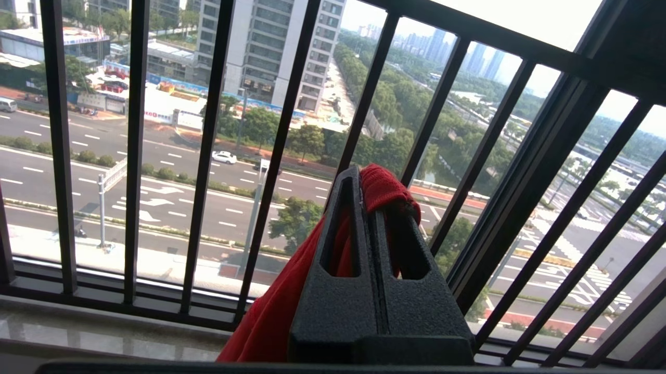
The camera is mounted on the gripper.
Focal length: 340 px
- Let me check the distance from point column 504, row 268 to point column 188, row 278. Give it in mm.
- About 759 millimetres
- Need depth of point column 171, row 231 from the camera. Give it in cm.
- About 73.2 centimetres
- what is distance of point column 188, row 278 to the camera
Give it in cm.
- About 75.0 centimetres
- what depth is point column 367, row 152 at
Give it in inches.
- About 25.6 inches
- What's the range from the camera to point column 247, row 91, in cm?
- About 58.3 centimetres
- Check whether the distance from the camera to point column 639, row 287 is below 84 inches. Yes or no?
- Yes
